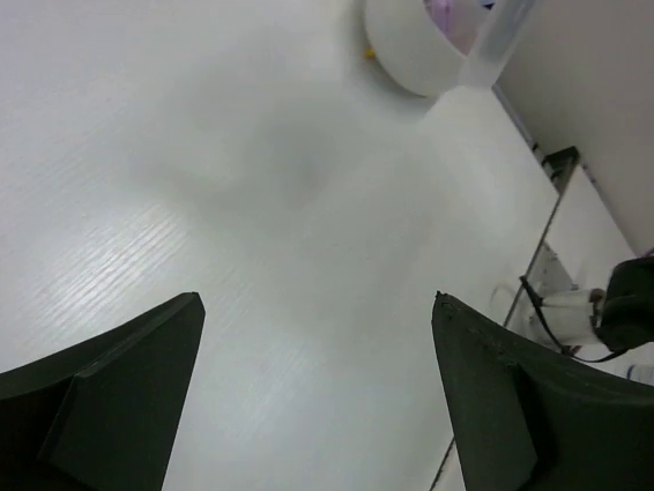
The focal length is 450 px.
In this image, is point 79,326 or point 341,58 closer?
point 79,326

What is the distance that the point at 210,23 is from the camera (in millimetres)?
396

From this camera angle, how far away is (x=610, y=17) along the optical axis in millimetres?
587

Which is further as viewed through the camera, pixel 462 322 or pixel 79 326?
pixel 79 326

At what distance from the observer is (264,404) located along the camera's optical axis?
13.93 inches

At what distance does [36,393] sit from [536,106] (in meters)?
0.792

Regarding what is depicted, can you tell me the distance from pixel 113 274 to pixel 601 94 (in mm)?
692

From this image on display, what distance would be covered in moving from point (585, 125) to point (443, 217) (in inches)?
14.12

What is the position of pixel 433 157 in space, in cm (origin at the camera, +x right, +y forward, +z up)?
(12.6, 53.2, 10.3)

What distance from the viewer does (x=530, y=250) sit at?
24.01 inches

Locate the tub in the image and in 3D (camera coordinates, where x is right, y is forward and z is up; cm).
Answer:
(404, 51), at (8.0, 46.0, 19.8)

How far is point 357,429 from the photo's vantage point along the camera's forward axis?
1.304 ft

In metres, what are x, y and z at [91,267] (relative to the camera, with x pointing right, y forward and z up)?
(-0.158, 0.305, -0.015)

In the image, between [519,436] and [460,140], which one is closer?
[519,436]

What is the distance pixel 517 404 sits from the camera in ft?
0.264

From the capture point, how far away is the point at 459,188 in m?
0.548

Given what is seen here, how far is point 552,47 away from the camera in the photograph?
2.128 feet

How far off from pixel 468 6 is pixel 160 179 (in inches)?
13.33
